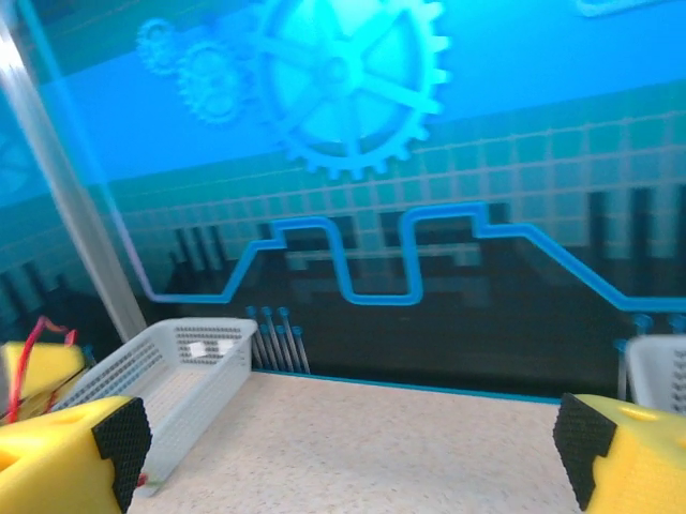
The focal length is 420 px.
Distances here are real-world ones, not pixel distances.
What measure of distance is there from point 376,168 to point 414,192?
0.200 feet

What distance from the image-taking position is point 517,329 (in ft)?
1.929

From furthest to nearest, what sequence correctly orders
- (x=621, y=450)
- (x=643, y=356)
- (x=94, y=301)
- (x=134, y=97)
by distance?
(x=94, y=301), (x=134, y=97), (x=643, y=356), (x=621, y=450)

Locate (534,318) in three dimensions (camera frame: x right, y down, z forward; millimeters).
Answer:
(260, 78, 572)

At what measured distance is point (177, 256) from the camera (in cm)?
81.1

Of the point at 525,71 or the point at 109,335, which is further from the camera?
the point at 109,335

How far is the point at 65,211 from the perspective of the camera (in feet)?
2.705

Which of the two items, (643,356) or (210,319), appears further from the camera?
(210,319)

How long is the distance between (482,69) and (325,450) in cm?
53.7

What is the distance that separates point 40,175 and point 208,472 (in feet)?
2.098

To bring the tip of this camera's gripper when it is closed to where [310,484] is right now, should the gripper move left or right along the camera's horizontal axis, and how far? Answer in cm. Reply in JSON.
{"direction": "left", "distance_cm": 4.6}

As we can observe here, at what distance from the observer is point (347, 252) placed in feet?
2.131

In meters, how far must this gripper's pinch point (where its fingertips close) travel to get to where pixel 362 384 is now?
0.645

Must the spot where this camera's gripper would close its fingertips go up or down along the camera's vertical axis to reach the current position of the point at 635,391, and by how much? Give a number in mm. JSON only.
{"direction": "down", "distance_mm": 105}

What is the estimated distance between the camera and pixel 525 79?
1.513ft

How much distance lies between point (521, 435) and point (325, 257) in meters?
0.373

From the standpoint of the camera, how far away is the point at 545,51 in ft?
1.456

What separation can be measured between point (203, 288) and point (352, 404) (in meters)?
0.367

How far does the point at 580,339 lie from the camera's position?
0.557 m

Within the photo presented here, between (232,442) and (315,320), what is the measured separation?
234 millimetres

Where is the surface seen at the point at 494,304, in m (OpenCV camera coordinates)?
(0.210, 0.061, 0.586)

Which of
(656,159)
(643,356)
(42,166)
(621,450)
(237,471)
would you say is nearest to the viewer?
(621,450)

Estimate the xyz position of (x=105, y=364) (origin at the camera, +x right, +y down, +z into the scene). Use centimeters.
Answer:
(-43.5, 18.8, 75.7)

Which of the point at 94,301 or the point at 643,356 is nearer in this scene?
the point at 643,356

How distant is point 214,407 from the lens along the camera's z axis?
2.280ft

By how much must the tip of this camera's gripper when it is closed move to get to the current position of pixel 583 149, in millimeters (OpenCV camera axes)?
(266, -160, 373)

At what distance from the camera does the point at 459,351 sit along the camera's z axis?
0.642 m
